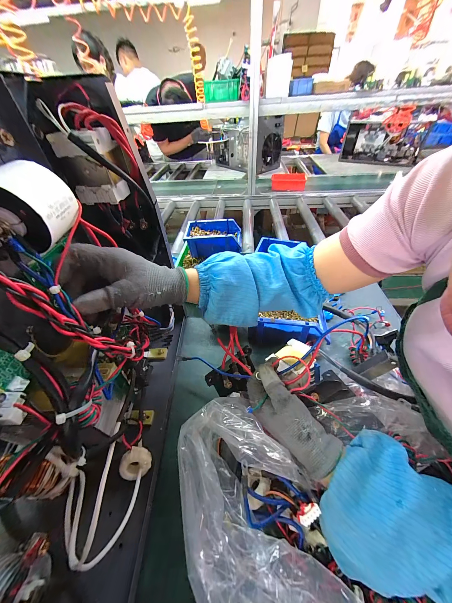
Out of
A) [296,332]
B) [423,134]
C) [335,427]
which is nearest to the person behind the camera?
[335,427]

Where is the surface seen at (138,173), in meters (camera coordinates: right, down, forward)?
(-0.129, -0.188, 0.308)

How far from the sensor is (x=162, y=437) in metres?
0.346

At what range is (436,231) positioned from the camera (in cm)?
19.2

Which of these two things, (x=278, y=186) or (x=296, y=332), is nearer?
(x=296, y=332)

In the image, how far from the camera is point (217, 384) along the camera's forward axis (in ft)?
1.192

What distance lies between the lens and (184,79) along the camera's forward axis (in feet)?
3.866

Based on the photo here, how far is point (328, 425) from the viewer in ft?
0.961

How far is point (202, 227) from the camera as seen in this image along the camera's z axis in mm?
644

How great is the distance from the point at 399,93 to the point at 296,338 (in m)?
1.217

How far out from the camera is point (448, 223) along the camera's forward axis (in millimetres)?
183

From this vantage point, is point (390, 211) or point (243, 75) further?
point (243, 75)

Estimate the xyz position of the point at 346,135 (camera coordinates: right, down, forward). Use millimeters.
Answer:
(924, -1272, 1606)

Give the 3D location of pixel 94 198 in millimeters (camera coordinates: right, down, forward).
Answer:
(-181, -142, 288)

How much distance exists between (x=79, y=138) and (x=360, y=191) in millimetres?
1409

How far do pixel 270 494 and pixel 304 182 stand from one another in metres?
1.374

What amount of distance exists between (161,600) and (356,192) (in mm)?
1583

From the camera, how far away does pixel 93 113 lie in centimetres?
23.4

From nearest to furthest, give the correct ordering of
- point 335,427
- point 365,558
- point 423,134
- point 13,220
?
point 13,220 → point 365,558 → point 335,427 → point 423,134

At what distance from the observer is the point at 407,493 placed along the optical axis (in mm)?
195

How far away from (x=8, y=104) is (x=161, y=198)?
1130mm

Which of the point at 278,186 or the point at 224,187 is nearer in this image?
the point at 278,186

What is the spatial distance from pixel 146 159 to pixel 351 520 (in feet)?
6.879
